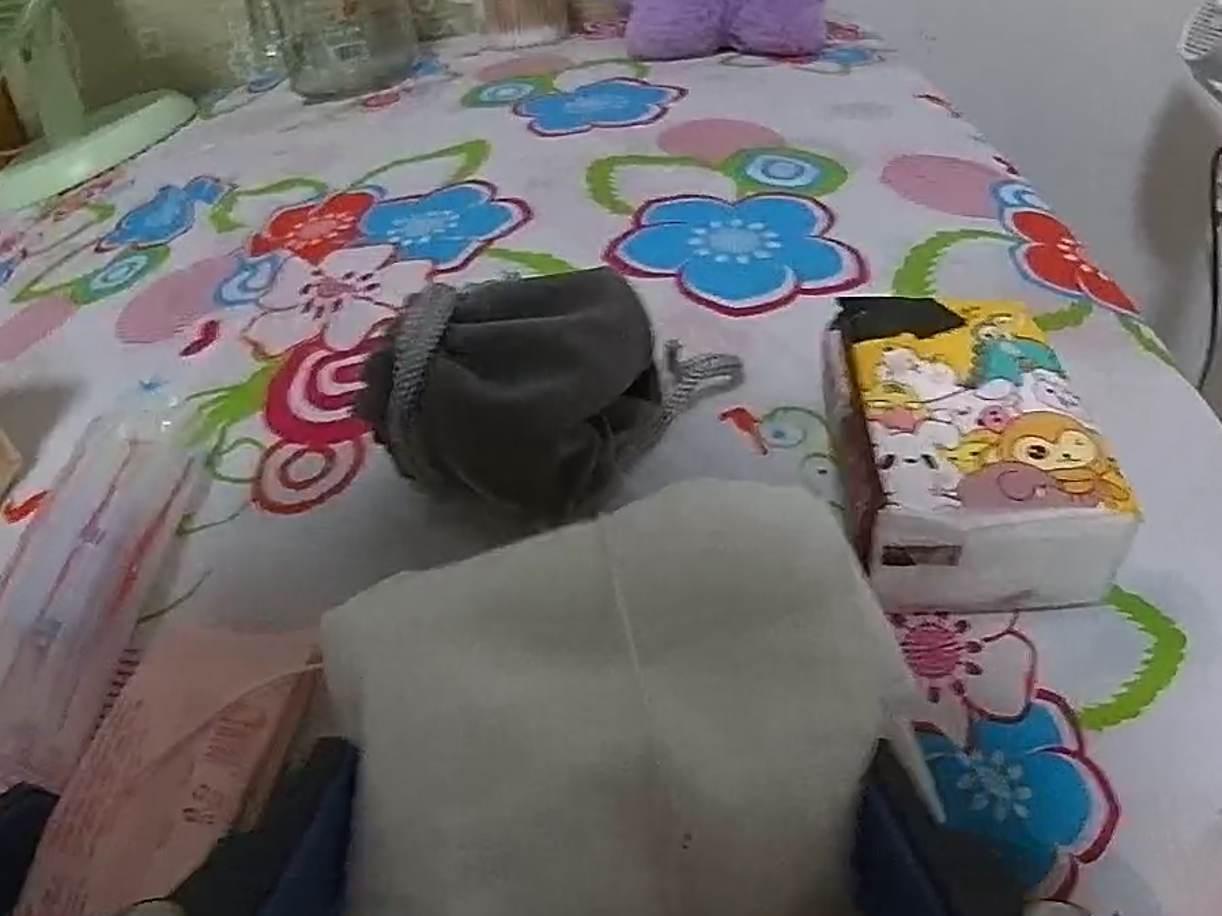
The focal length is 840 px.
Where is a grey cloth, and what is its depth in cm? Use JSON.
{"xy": [515, 391], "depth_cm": 15.3}
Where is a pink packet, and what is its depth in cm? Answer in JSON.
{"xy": [183, 760], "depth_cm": 12.9}
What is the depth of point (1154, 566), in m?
0.147
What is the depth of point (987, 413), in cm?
14.4
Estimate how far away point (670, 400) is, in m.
0.194
